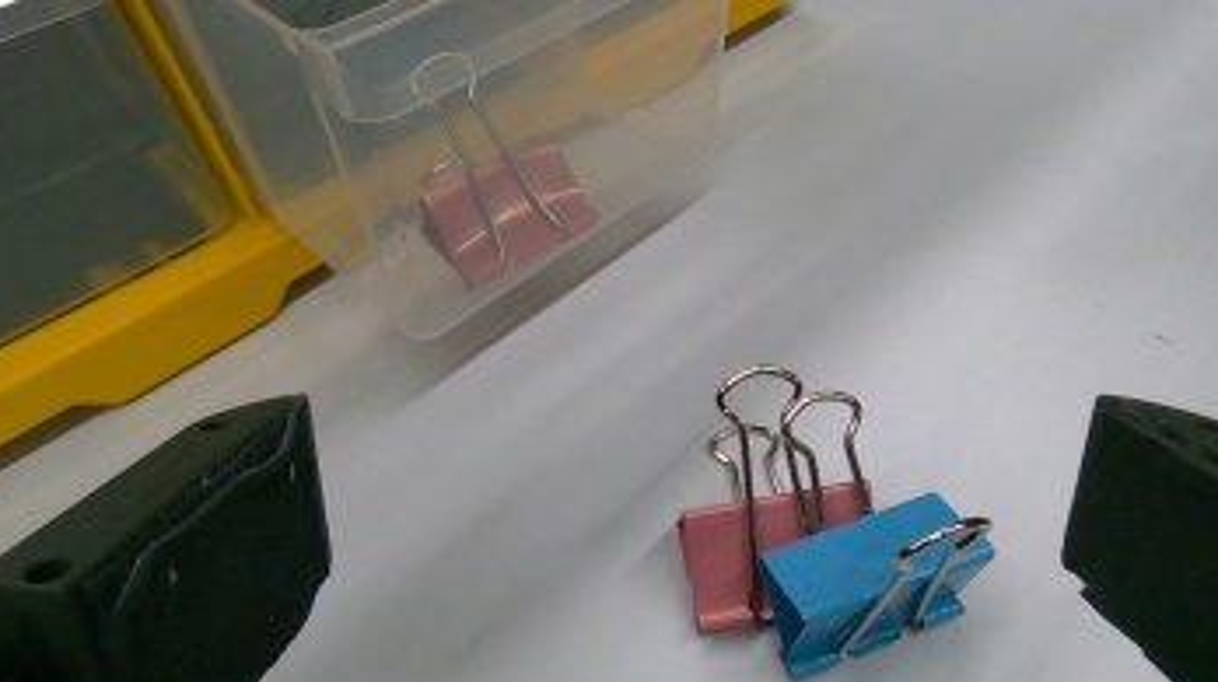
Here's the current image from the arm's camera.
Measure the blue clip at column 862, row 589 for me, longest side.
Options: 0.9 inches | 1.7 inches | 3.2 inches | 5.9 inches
1.7 inches

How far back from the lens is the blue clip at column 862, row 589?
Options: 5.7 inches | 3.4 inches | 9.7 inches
5.7 inches

